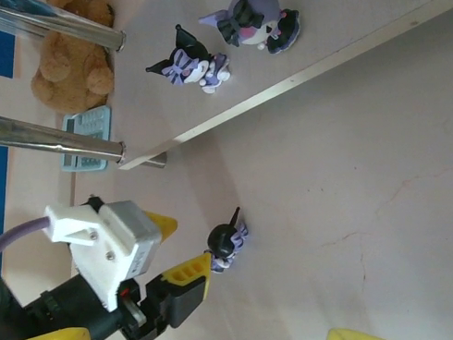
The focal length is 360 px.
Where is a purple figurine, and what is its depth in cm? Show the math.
Pixel: (253, 21)
Opposite edges: (215, 12), (300, 30)
Span in the image = sqrt((300 - 215)^2 + (30 - 12)^2) = 87 px
Actual span ≈ 6.1 cm
Depth = focal length * actual span / span in the image = 360 * 6.1 / 87 = 25.2 cm
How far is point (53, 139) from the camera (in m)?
0.42
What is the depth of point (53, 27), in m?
0.45
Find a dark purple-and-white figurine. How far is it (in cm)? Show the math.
Pixel: (226, 238)
Opposite edges: (212, 230), (240, 249)
Span in the image = sqrt((240 - 212)^2 + (249 - 230)^2) = 34 px
Actual span ≈ 3.4 cm
Depth = focal length * actual span / span in the image = 360 * 3.4 / 34 = 36.0 cm
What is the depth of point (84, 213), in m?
0.23
